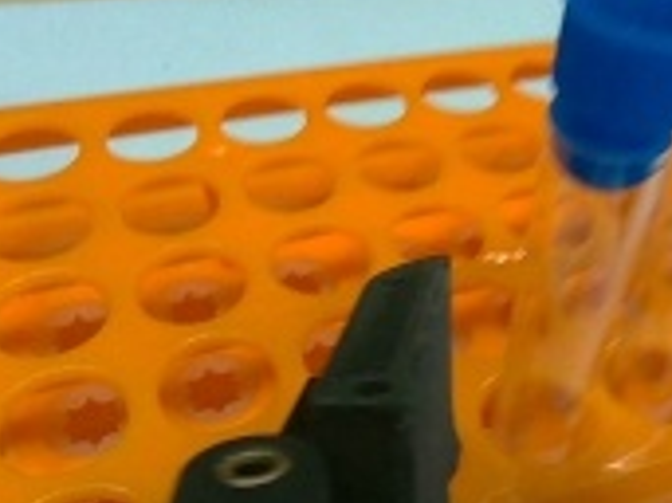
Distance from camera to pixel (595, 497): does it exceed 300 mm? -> Nope.
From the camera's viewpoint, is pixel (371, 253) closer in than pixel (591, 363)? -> Nope.
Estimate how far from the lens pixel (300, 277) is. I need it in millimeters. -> 163
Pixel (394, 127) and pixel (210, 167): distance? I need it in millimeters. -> 40
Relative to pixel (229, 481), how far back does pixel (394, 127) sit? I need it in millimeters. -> 115
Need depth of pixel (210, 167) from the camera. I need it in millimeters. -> 179
